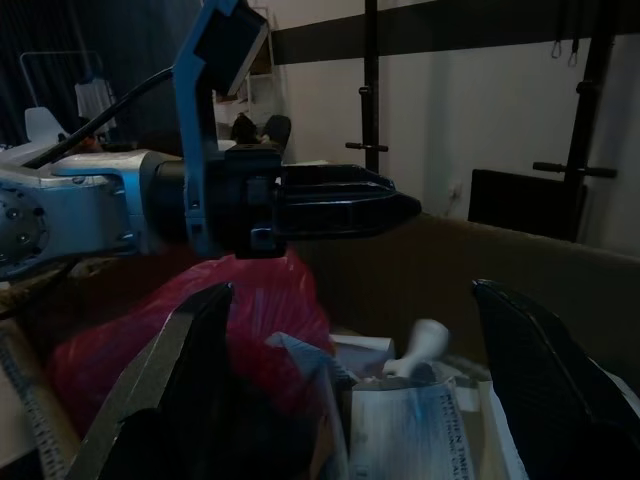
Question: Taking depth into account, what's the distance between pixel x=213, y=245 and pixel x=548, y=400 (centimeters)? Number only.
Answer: 16.8

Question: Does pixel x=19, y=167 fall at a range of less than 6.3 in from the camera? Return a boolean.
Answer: false

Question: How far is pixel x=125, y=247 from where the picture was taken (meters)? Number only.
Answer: 0.214

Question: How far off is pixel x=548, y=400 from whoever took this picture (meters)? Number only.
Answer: 0.075

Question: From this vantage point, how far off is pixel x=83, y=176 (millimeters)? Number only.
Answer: 205

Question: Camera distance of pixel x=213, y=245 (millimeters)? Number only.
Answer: 208

